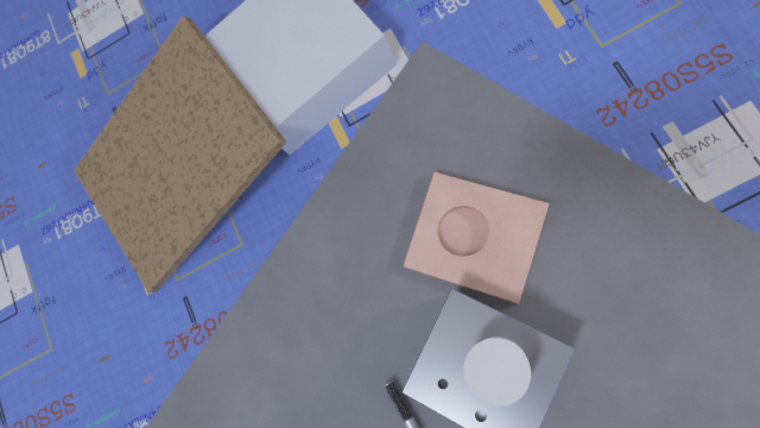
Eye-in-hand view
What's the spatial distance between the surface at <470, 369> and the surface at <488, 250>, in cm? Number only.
9.5
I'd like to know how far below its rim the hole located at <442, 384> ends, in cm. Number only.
1.1
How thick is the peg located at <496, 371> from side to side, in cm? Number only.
3.3
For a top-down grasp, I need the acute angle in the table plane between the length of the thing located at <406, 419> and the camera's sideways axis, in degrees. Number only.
60
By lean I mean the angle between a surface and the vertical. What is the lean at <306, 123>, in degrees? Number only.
0
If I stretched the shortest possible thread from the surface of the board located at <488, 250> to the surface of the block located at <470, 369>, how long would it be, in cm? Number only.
0.4
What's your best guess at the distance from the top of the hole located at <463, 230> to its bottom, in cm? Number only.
0.8
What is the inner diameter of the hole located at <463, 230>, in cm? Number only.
3.3
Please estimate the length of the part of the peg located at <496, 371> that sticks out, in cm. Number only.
3.3
